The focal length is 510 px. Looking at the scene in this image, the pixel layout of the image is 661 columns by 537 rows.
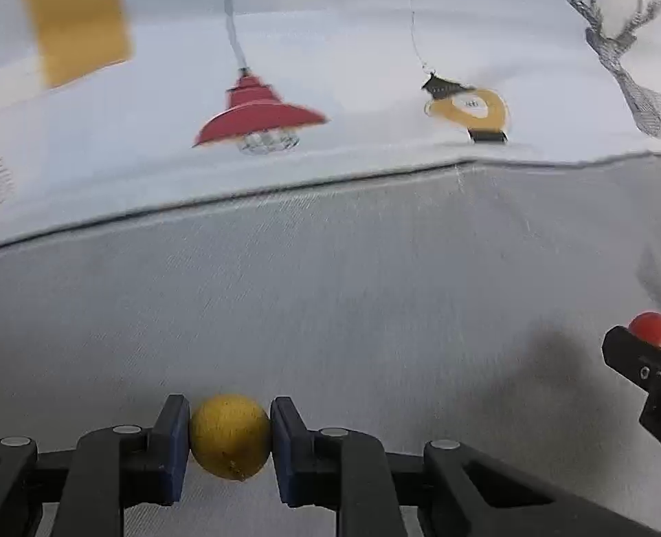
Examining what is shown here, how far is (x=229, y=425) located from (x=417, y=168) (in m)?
0.215

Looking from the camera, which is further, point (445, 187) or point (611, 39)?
point (611, 39)

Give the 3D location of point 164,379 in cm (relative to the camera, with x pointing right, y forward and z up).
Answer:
(-7.3, 21.4, -4.9)

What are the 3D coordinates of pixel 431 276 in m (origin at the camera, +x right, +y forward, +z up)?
(0.053, 0.266, -0.004)

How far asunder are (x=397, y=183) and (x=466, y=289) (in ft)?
0.236

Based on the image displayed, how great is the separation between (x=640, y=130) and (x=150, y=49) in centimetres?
40.7

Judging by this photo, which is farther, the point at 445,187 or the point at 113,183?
the point at 445,187

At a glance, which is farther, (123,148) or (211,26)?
(211,26)

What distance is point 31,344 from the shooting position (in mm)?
206

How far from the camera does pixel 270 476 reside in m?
0.202

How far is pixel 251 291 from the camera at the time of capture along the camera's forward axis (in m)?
0.243

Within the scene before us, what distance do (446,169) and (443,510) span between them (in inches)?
9.79

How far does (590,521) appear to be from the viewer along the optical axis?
66 mm

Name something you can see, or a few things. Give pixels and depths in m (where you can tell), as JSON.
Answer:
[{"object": "white tablecloth", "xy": [315, 65], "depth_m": 0.320}, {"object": "small round yellow fruit", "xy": [229, 434], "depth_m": 0.124}, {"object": "red fruit", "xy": [653, 332]}]

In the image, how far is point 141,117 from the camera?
0.914 ft

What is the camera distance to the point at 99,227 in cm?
24.3

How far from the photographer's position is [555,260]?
29.0 centimetres

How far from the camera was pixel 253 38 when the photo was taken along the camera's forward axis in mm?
311
